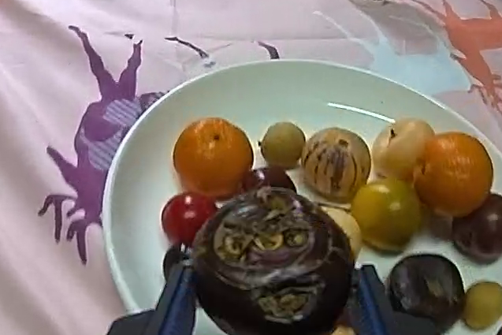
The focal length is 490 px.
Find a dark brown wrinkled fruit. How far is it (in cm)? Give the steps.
Location: (273, 266)
Endpoints: (207, 221), (339, 320)
Span in the image = √((339 - 207)² + (320 - 221)²) = 165 px
Physical span ≈ 3.9 cm
Depth = focal length × physical span / span in the image = 490 × 3.9 / 165 = 11.6 cm
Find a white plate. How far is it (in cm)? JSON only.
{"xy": [317, 94], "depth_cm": 34.0}
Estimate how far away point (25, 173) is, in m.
0.27
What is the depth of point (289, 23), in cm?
44.5
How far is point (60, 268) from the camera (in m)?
0.23
